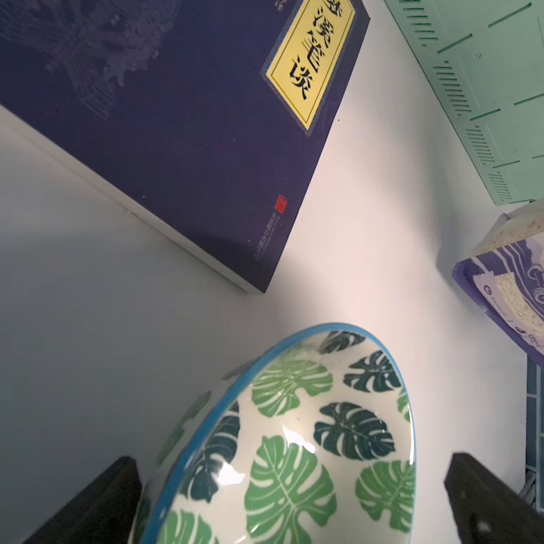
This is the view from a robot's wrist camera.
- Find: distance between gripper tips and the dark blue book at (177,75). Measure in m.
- around 0.128 m
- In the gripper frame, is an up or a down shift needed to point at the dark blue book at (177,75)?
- up
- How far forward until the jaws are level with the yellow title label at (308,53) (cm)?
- around 13.1 cm
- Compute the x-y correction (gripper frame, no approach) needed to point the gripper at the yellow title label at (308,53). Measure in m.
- 0.008 m to the right, 0.110 m up
